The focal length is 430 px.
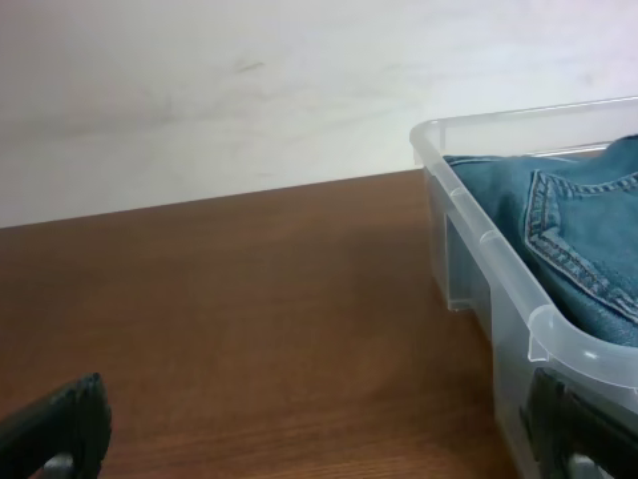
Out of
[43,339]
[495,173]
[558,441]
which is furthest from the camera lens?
[43,339]

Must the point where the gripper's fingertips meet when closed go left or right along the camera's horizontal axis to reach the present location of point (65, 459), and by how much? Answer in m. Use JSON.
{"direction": "left", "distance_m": 0.047}

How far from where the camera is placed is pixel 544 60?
57.4 cm

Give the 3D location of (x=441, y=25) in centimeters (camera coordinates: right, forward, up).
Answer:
(15.7, 54.6, 27.1)

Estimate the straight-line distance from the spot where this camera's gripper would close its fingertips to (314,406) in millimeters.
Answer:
216

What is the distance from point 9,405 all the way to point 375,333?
0.947 ft

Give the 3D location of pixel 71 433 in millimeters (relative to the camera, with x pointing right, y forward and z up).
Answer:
(-47, 81, -36)

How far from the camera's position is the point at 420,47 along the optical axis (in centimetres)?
55.8

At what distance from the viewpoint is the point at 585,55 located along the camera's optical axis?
573mm

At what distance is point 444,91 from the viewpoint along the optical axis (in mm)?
586

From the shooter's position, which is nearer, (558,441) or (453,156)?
(558,441)

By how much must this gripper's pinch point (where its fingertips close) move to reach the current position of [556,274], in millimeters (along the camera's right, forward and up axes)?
(124, 128, 16)

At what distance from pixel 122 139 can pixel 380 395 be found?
1.614 feet

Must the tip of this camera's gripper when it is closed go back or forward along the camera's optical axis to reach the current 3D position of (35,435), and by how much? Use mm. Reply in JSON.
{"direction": "back", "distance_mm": 24}

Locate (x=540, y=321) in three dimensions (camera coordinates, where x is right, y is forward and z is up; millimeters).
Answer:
(82, 158, -30)

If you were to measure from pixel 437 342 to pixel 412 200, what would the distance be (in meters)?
0.254

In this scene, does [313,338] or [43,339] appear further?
[43,339]

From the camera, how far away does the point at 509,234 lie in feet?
0.840

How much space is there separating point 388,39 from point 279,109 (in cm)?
16.7

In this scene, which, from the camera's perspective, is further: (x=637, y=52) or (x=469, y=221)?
(x=637, y=52)

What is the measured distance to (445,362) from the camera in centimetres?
31.4

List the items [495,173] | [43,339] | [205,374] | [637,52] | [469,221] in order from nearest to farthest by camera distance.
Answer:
[469,221] → [495,173] → [205,374] → [43,339] → [637,52]

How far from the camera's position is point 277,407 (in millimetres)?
298

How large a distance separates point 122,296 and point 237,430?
0.223 meters

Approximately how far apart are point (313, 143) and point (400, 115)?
0.419 feet

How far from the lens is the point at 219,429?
289 millimetres

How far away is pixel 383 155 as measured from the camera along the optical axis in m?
0.625
